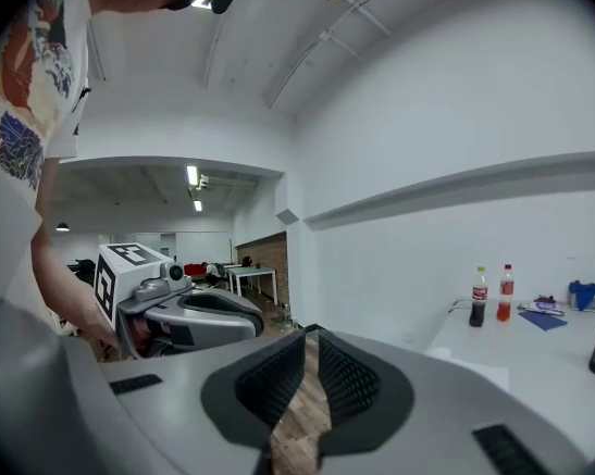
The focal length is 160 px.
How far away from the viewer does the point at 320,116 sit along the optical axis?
5.846 ft

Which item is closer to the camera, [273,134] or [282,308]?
[273,134]

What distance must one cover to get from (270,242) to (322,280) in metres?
1.806

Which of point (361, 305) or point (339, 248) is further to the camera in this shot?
point (339, 248)

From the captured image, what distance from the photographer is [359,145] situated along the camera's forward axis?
1.307 m

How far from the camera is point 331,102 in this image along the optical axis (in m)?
1.604

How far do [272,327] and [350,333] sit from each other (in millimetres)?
1166

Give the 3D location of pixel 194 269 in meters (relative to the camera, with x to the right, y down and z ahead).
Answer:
(-3.506, 1.018, 5.036)

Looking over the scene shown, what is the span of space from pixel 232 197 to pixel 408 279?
18.812 feet

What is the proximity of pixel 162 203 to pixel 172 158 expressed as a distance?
14.822 feet

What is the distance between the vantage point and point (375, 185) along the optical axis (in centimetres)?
117.5

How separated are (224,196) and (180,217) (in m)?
1.695

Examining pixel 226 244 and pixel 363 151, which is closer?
pixel 363 151

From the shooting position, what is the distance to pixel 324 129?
1.710 metres

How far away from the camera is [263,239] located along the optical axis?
3.817 m

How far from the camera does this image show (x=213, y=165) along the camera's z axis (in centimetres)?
184.7

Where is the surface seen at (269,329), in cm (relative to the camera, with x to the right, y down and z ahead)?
(-41.1, 129.1, 209.3)

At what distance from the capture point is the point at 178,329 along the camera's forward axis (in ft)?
0.389

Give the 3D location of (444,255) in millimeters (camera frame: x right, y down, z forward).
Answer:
(954, 106, 839)

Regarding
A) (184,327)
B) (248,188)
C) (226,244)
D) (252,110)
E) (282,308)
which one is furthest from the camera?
(226,244)

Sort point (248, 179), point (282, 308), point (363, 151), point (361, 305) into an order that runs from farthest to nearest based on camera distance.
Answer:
point (248, 179) > point (282, 308) > point (361, 305) > point (363, 151)

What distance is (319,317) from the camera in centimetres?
199.4

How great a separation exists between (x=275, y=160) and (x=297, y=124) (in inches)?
29.56
